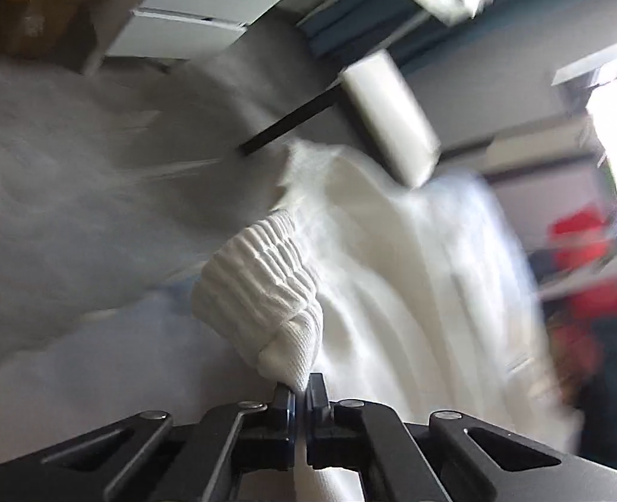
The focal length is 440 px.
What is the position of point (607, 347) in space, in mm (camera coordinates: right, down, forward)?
(1322, 410, 1594)

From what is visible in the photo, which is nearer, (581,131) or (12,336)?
(12,336)

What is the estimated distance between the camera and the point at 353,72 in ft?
3.724

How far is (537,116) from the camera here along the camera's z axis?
169.9cm

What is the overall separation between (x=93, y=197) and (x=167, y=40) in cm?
44.3

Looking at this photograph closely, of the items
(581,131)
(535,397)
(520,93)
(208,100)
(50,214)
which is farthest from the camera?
(520,93)

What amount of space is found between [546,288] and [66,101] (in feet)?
4.853

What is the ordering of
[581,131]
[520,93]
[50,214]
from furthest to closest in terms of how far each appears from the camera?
[520,93] → [581,131] → [50,214]

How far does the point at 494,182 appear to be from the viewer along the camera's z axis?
1.102 metres

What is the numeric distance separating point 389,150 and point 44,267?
878mm

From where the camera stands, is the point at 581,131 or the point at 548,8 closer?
the point at 581,131

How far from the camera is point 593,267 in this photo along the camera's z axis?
1195 millimetres

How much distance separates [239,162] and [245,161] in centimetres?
2.5

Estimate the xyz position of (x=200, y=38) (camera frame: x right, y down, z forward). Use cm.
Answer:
(-28.6, -57.0, 106.2)

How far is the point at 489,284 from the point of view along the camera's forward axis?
0.619 metres

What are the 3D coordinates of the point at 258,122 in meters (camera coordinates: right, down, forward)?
(-0.170, -0.438, 1.457)

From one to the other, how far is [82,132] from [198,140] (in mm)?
365

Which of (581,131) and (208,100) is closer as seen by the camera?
(581,131)

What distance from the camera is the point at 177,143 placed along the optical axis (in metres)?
1.164

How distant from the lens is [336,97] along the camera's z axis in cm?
112.2

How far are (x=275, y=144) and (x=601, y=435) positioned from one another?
1666mm

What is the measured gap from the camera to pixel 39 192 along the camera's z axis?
82.1 centimetres

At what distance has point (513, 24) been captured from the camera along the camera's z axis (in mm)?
1638
